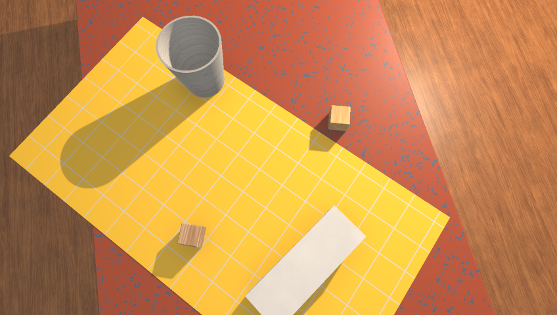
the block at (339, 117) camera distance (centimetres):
49
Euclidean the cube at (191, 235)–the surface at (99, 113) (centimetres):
25
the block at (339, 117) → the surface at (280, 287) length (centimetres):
25
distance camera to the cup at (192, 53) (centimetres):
51
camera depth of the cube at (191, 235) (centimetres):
45
